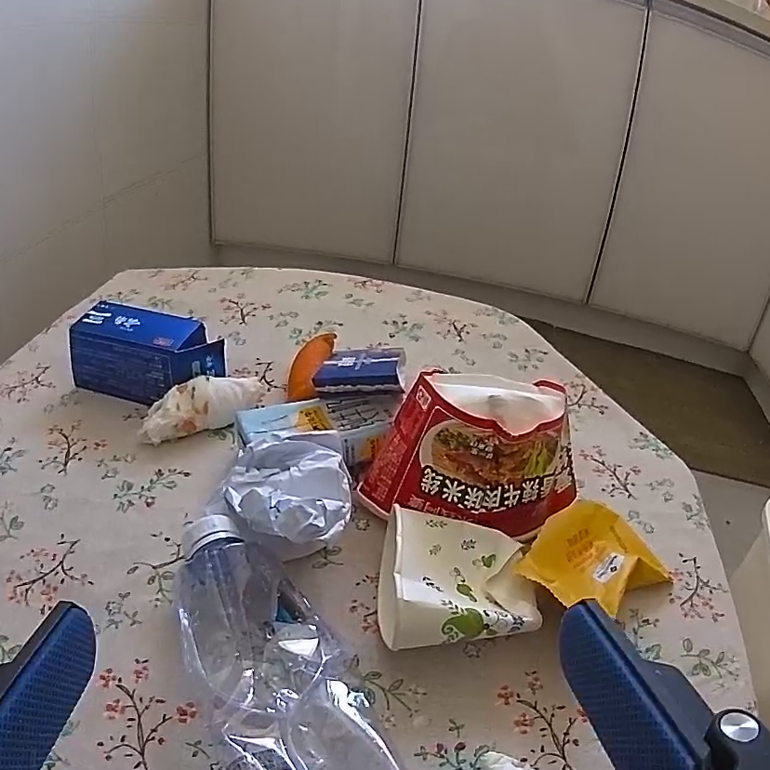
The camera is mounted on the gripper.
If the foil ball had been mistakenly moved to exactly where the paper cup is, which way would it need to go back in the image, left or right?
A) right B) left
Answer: B
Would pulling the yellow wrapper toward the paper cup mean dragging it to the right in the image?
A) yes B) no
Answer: B
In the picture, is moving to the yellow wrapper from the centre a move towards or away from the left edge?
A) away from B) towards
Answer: A
